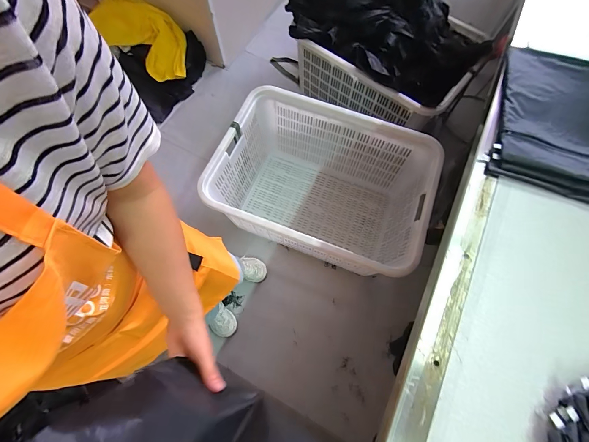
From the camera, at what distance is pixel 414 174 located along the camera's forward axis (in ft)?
4.105

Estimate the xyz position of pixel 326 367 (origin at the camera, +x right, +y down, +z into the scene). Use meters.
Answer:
(0.130, 0.599, 1.115)

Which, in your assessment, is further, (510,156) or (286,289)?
(286,289)

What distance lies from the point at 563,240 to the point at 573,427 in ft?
0.929

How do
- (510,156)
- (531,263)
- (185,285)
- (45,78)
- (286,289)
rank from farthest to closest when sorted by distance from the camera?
1. (286,289)
2. (510,156)
3. (531,263)
4. (185,285)
5. (45,78)

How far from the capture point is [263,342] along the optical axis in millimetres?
1139

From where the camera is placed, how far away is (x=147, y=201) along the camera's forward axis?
330 millimetres

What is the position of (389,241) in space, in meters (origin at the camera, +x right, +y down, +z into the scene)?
(0.405, 0.088, 1.165)

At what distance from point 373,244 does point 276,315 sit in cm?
55.5

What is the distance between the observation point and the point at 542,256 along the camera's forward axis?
1.528 feet

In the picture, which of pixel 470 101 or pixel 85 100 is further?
pixel 470 101

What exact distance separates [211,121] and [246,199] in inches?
20.87

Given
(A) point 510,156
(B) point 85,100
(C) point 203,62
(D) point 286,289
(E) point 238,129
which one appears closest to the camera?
(B) point 85,100

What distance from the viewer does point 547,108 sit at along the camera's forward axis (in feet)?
1.887

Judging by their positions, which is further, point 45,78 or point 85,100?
point 85,100

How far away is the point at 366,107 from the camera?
1310mm

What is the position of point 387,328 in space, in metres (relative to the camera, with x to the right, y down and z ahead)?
(0.378, 0.437, 1.112)

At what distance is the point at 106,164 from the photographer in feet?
0.818

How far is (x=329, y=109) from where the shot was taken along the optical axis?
3.600 feet

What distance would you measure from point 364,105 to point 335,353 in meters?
1.129

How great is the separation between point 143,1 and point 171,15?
0.491 ft

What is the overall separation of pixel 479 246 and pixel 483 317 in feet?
0.383

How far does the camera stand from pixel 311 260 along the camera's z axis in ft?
4.173
